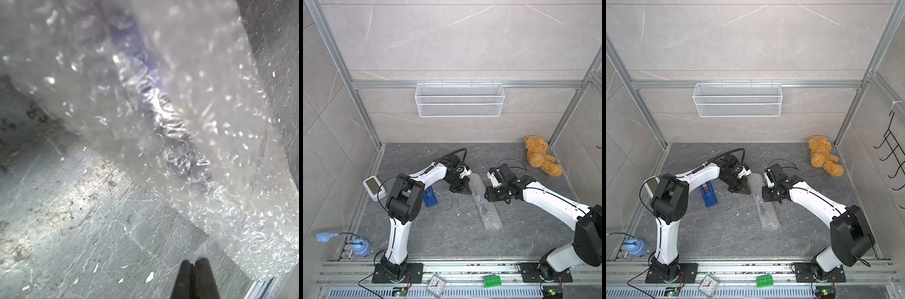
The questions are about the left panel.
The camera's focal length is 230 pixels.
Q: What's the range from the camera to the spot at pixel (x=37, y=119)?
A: 10.8 centimeters
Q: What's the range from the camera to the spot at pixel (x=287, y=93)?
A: 22.9 centimeters
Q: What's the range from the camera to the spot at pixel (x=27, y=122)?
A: 10.7 centimeters
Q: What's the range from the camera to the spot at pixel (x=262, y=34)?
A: 17.9 centimeters
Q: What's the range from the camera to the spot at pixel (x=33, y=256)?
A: 12.4 centimeters
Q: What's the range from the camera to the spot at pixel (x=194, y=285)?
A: 8.0 centimeters
